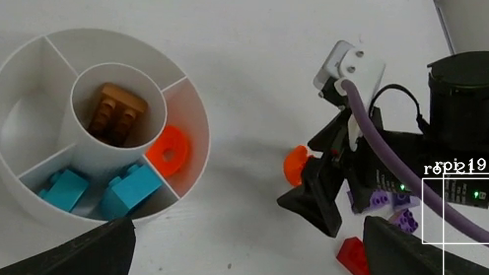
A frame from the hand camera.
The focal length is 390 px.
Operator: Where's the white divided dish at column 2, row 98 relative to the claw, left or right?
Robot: left
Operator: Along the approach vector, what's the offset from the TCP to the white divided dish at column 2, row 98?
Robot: 13.0 centimetres
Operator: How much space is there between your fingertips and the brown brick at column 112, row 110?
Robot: 18.3 centimetres
